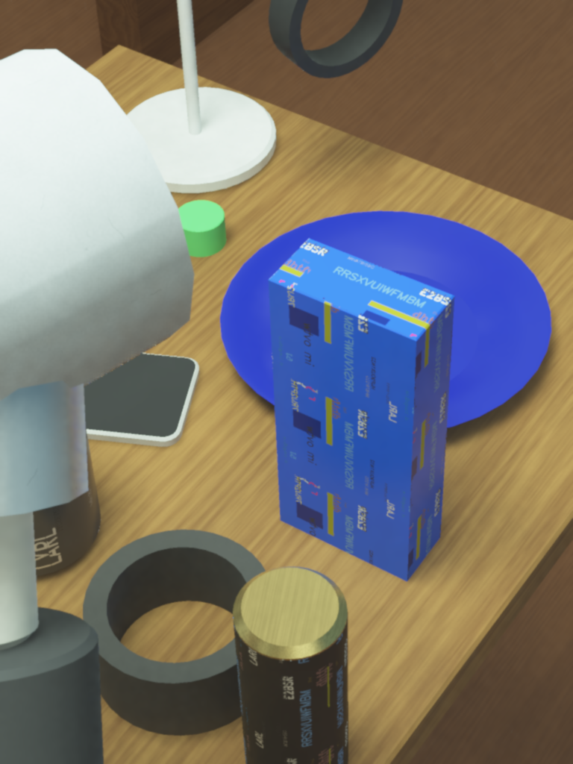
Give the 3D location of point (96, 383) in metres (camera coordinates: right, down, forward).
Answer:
(-0.121, 0.001, 1.024)

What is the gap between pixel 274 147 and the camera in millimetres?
1200

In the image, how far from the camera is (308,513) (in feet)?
3.043

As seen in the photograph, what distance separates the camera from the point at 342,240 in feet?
3.640

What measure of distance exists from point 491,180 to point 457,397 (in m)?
1.640

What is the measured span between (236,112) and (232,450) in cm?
33.6

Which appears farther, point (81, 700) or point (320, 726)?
point (320, 726)

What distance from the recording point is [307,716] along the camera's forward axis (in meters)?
0.756

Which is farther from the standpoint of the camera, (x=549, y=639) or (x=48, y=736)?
(x=549, y=639)

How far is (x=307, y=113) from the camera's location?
2.735 meters

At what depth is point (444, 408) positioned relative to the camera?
855mm

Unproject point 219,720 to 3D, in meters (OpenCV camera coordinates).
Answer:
(-0.035, 0.178, 0.845)

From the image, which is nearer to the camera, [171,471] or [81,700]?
[81,700]

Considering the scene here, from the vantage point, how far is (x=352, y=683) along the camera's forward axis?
867 millimetres

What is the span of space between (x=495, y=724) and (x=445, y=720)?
0.187ft

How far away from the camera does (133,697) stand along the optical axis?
0.831 meters

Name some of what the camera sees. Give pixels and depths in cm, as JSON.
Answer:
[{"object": "can", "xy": [292, 668], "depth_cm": 72.7}]

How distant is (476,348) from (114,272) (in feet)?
1.947
